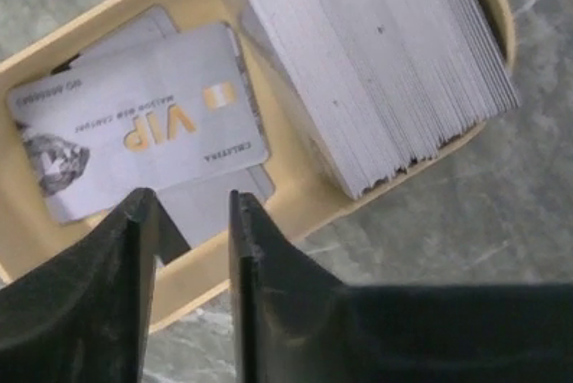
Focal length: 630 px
With the gripper opened to 0.08 m, will the silvery VIP credit card at x=139, y=120 fit between the fingers?
Yep
Give me the depth of the tan oval tray. Tell me briefly.
I'd estimate 0.231 m.
How distant is the silvery VIP credit card at x=139, y=120 from the tan oval tray at x=19, y=237? Tell me briefly.
Close to 0.062 m.
Along its longest axis, how long is the silvery VIP credit card at x=139, y=120? Tell me briefly.
It's about 0.087 m long.
what is distance of the silvery VIP credit card at x=139, y=120 to the camera
Tell me briefly.
Looks like 0.240 m.
